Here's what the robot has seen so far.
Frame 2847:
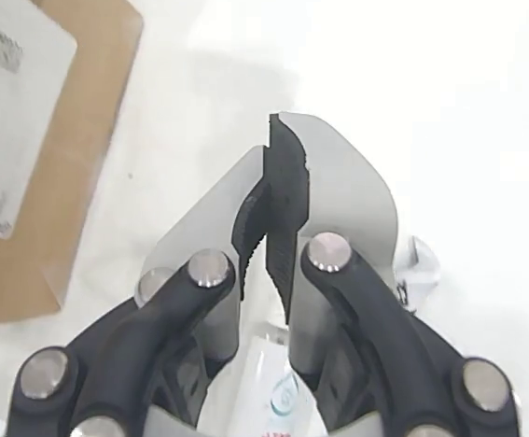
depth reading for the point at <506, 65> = 28.6 centimetres.
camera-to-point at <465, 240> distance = 27.6 centimetres.
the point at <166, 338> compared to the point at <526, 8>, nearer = The point at <166, 338>.
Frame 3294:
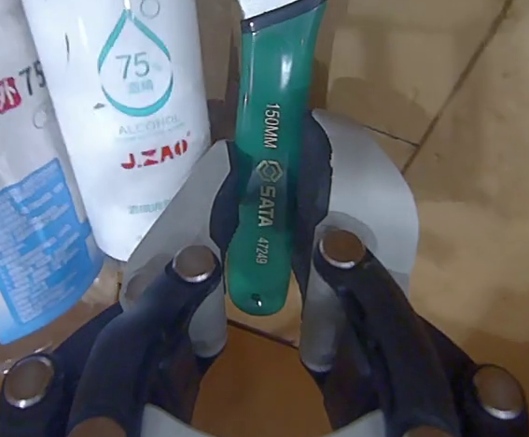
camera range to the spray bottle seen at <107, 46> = 9.4 centimetres.
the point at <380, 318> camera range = 7.7 centimetres.
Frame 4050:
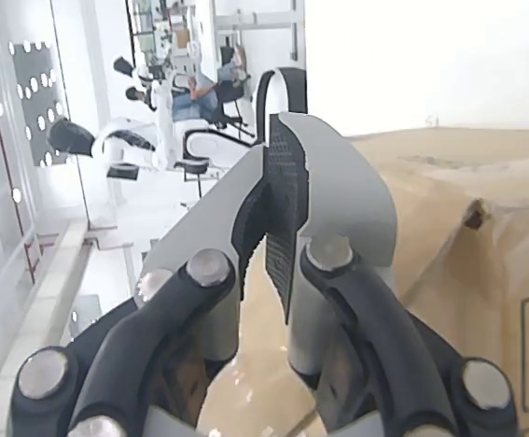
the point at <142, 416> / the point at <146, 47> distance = 728.1 centimetres.
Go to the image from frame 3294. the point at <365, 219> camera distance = 9.4 centimetres.
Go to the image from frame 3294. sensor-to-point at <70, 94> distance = 10.2 centimetres.
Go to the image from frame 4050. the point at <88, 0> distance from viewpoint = 653.2 centimetres.
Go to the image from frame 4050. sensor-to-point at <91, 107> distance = 716.7 centimetres.
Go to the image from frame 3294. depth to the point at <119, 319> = 8.0 centimetres.
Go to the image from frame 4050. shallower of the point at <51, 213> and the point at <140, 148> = The point at <140, 148>.
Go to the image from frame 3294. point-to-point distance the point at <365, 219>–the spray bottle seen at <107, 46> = 6.7 centimetres.
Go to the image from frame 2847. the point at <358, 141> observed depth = 30.3 centimetres.
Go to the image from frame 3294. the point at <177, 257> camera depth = 8.7 centimetres.
